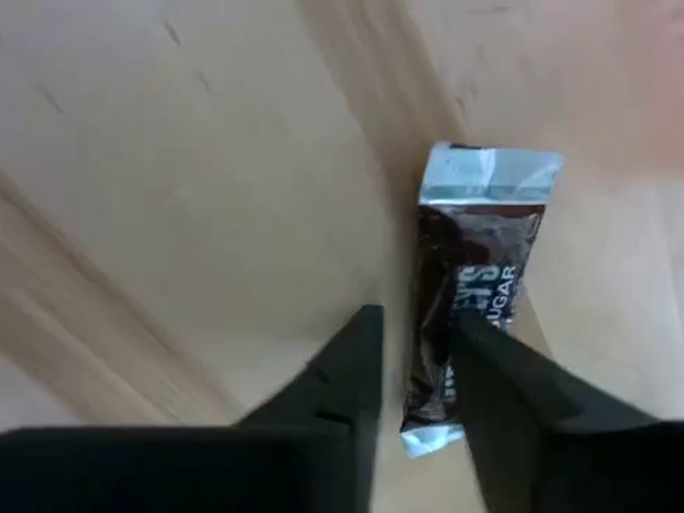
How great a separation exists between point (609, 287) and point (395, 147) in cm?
7.5

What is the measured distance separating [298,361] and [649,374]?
11.3 centimetres

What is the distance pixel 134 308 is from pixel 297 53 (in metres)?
0.06

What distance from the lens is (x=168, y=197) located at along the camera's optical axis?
3.34 inches

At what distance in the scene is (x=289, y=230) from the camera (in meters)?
0.09

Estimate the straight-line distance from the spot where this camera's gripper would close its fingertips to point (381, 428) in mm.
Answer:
29

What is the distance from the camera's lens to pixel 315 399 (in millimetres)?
65

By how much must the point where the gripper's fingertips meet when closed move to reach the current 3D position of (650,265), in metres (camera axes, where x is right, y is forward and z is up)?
(0.066, 0.014, 0.015)

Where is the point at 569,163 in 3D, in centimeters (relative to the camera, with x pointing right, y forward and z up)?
(5.3, 10.3, 2.2)

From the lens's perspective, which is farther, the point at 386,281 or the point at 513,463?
the point at 386,281

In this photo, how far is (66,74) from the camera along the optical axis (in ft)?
0.24

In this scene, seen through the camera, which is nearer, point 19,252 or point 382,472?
point 19,252

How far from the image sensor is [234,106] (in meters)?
0.08

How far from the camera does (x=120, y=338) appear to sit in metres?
0.09

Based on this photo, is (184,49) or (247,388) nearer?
(184,49)

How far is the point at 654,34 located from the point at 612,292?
0.07 meters

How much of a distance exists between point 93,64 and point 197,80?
15 millimetres

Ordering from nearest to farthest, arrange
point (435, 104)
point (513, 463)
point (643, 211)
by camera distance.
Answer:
1. point (513, 463)
2. point (435, 104)
3. point (643, 211)

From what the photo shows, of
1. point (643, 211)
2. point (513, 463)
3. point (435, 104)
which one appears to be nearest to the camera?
point (513, 463)

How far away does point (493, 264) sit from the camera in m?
0.09

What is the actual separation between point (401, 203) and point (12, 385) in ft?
0.27

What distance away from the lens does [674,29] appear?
9.8cm

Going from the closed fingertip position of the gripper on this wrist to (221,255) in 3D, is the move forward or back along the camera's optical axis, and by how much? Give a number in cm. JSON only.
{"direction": "back", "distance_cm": 1.7}

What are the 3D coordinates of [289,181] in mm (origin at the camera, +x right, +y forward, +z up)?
(-10, 89, 14)

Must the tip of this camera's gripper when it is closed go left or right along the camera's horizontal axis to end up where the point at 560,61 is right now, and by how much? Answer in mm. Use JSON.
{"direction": "right", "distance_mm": 26}

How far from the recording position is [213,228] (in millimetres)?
89

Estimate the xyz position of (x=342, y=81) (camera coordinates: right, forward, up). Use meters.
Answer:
(0.000, 0.085, 0.032)
